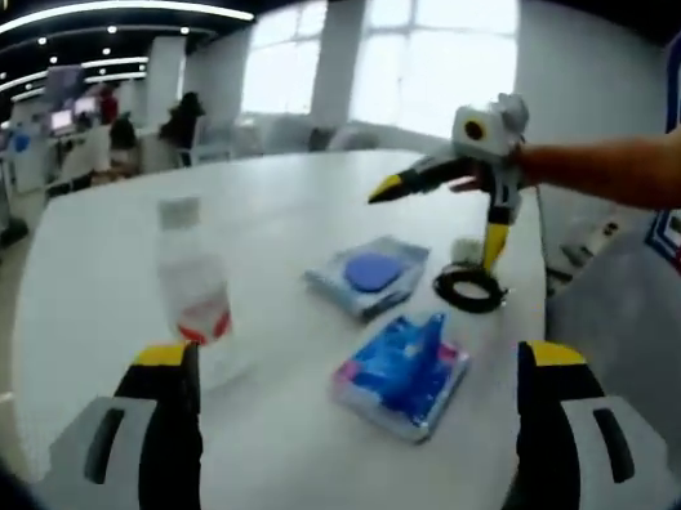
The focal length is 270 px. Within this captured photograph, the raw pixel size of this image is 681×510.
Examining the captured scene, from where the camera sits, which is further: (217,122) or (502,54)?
(217,122)

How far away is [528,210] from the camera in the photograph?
968mm

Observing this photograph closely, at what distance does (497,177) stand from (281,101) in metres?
3.947

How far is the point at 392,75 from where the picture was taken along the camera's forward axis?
238.0cm

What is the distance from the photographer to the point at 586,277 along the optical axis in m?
0.315

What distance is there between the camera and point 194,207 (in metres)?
0.159

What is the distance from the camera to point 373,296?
36.5cm

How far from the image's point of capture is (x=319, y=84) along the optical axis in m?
2.947

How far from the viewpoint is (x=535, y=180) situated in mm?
277

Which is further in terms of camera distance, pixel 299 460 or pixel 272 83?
pixel 272 83

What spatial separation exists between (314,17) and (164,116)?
11.458ft

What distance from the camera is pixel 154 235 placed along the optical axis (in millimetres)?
447

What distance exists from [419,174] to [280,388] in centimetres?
28.1

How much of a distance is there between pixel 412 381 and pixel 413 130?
2.720 m

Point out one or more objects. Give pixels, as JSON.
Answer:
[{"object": "black ring", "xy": [470, 290]}]

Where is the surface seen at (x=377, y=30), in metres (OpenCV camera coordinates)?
(0.369, -2.458, 2.241)

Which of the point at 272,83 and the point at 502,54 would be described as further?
the point at 272,83

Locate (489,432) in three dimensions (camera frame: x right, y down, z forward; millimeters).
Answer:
(138, 176, 194)
